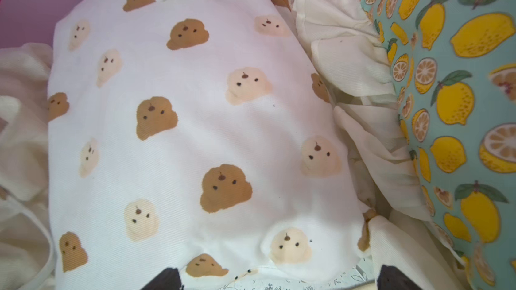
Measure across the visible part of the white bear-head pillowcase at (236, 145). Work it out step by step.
True span ~ 29.1 cm
Endpoints: (48, 160), (339, 138)
Span in pixels = sqrt((339 - 48)**2 + (160 - 138)**2) = 292 px
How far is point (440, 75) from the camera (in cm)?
12.8
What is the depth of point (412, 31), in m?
0.157
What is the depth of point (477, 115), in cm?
10.6
